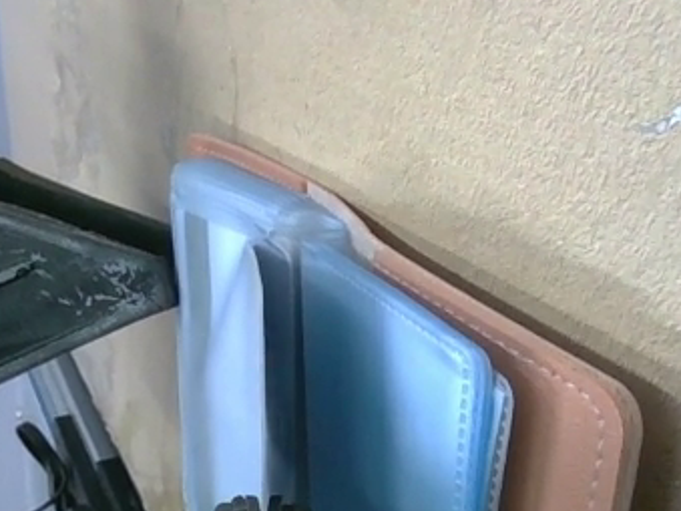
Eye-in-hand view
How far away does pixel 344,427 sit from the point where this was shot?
15.7 centimetres
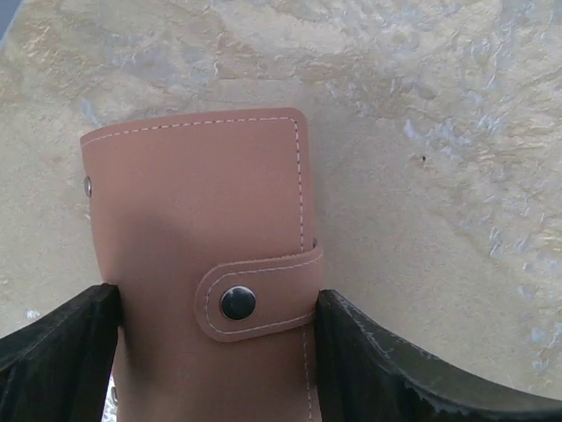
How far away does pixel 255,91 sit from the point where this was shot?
15.6 centimetres
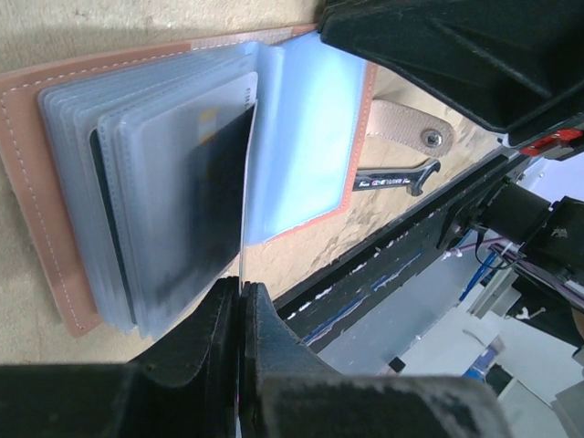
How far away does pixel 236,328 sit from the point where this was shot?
9.7 centimetres
